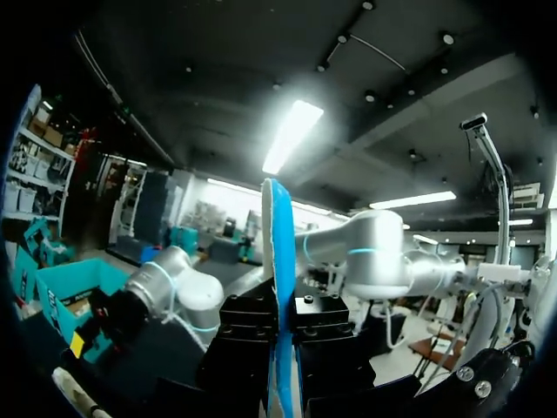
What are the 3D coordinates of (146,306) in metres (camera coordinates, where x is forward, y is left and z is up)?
(0.230, 0.245, -0.165)

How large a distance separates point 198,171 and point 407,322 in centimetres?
651.5

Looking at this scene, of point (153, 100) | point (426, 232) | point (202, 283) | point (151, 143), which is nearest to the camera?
point (202, 283)

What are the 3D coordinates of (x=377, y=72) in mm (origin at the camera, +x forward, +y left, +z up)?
(1501, -1124, 1691)

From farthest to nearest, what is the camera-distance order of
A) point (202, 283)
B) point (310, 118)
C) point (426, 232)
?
1. point (426, 232)
2. point (310, 118)
3. point (202, 283)

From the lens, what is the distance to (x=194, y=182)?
520.2cm

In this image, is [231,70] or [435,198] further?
[435,198]

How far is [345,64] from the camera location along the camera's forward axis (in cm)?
157.9

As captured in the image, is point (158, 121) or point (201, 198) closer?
point (158, 121)

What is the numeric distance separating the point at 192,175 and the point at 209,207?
1.273 metres

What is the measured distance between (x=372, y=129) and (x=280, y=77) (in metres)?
1.489

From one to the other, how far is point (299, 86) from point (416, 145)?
2221 millimetres

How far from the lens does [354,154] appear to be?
3039 millimetres

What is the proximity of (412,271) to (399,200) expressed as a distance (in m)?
4.323

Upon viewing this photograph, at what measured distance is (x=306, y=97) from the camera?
2318mm

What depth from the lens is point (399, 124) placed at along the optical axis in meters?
1.816

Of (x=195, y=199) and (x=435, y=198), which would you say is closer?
(x=435, y=198)

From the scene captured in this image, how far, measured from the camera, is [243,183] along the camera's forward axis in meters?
5.218

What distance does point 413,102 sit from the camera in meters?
1.384

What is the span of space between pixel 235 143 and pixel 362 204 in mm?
4085

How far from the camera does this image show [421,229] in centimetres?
556.3

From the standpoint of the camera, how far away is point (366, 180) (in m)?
4.080

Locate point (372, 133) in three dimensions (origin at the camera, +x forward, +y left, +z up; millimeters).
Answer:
(2259, -1279, 1157)
